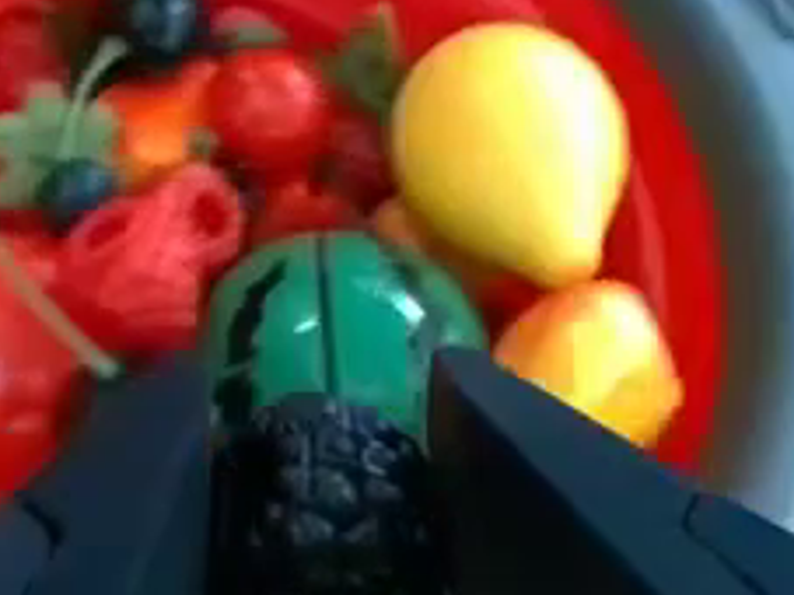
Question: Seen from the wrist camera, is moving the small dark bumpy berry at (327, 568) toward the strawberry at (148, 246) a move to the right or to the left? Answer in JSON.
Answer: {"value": "left"}

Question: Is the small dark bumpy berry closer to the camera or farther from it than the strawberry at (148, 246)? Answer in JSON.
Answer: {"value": "closer"}

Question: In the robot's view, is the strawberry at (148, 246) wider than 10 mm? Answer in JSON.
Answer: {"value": true}

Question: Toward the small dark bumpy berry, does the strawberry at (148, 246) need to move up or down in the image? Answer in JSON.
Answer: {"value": "down"}

